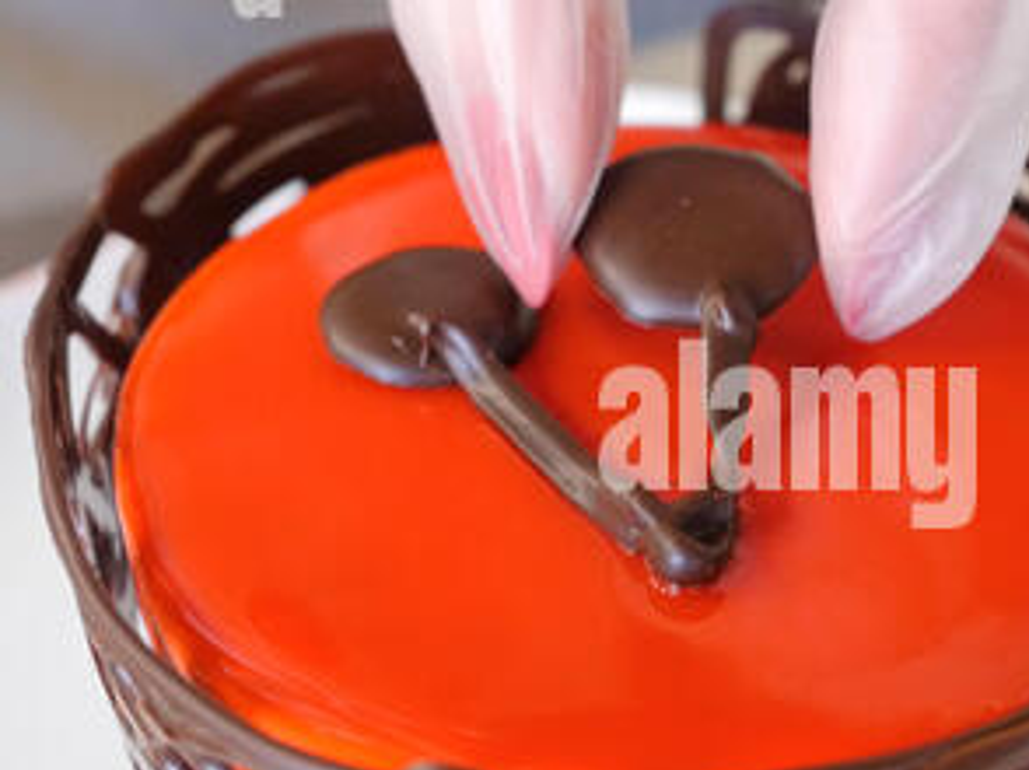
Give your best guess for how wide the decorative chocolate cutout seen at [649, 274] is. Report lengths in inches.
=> Looks like 1.5 in.
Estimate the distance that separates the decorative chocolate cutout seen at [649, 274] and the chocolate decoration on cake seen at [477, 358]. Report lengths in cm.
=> Best guess: 1.6 cm.
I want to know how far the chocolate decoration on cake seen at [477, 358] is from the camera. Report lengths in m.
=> About 0.223 m from the camera.
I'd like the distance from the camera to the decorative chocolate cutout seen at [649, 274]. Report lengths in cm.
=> It's 22.9 cm away.
